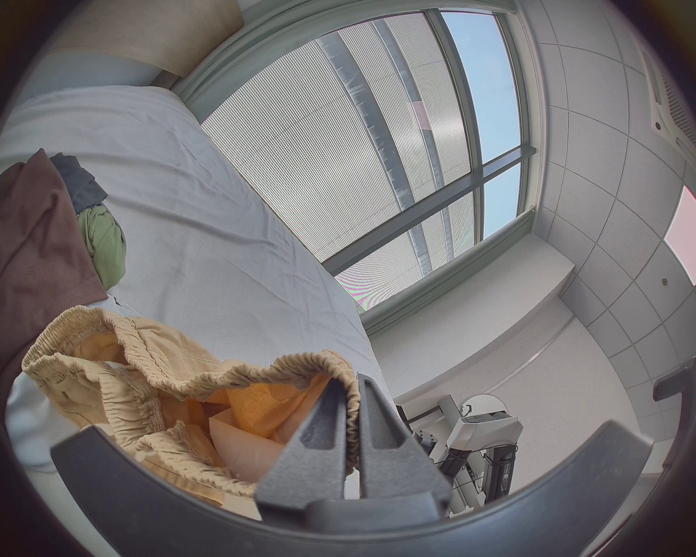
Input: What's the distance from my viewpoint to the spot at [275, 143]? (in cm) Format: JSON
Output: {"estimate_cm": 89}
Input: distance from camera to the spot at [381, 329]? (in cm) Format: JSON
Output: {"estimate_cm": 211}
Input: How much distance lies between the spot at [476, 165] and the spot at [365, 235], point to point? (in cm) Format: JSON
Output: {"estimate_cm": 124}
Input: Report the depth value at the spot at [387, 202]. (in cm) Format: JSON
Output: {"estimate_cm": 140}
